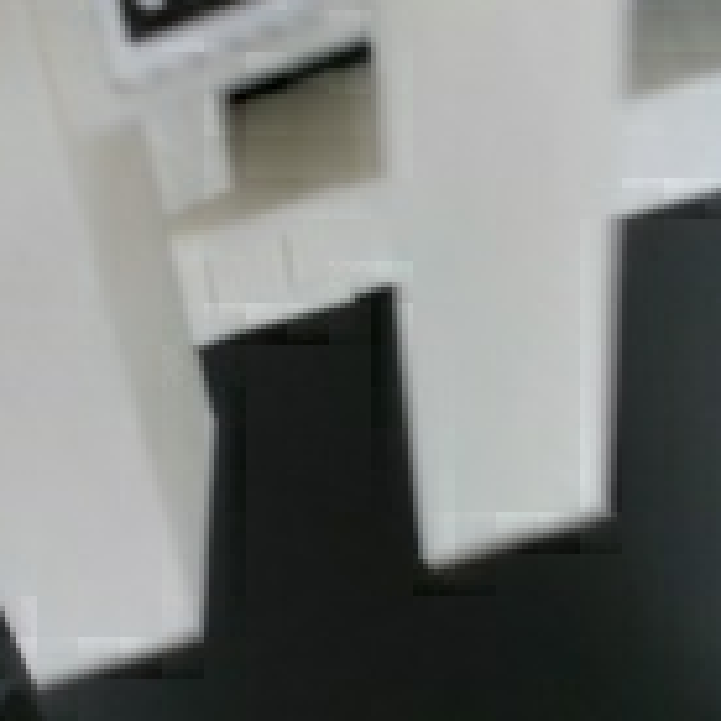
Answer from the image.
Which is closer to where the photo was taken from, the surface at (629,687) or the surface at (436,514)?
surface at (436,514)
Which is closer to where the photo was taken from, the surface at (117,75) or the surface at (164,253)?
surface at (117,75)
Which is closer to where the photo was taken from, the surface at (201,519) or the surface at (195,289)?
surface at (201,519)
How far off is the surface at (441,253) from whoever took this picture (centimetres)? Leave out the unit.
11.9
